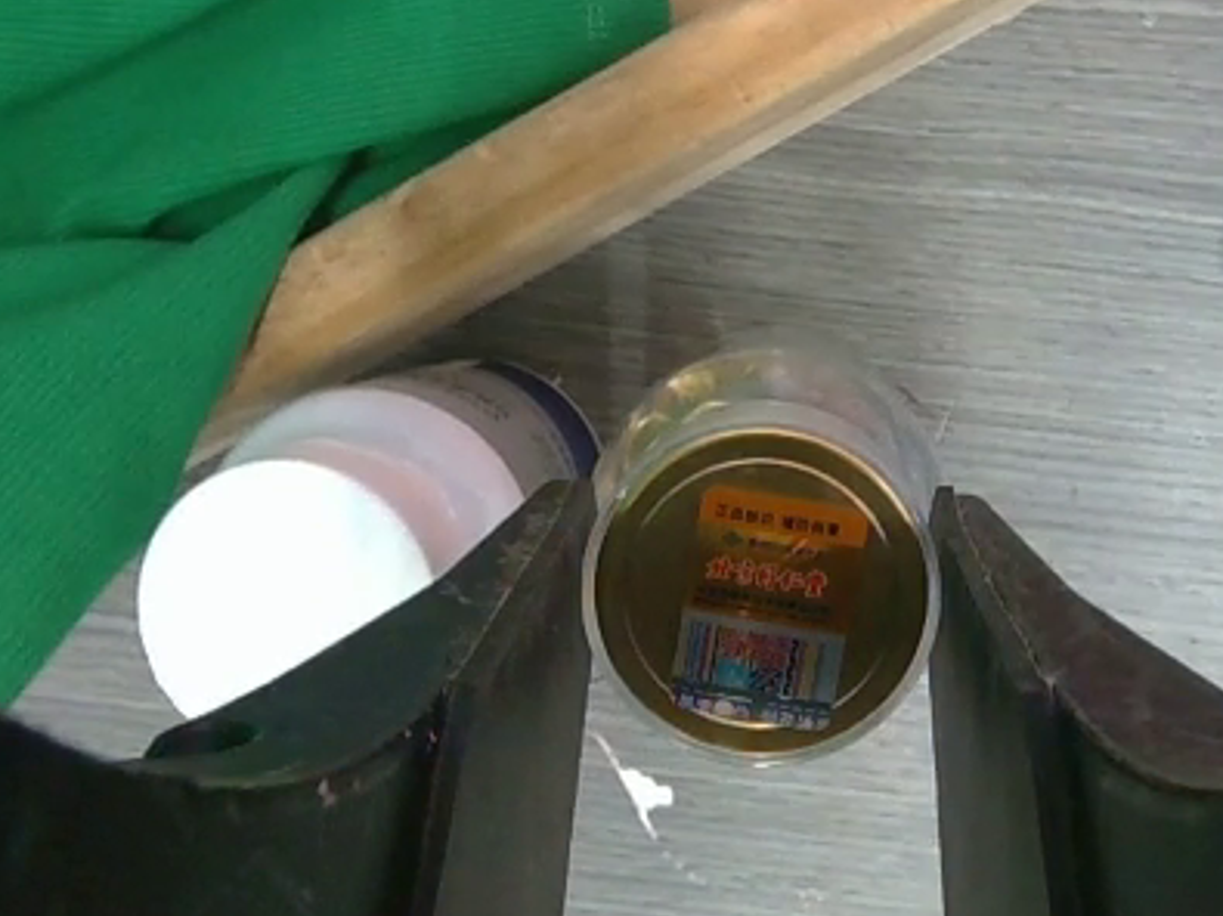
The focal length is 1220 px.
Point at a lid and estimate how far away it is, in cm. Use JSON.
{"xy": [763, 589], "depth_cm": 13.0}
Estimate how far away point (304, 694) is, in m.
0.083
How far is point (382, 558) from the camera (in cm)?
15.1
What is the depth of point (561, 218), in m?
0.177
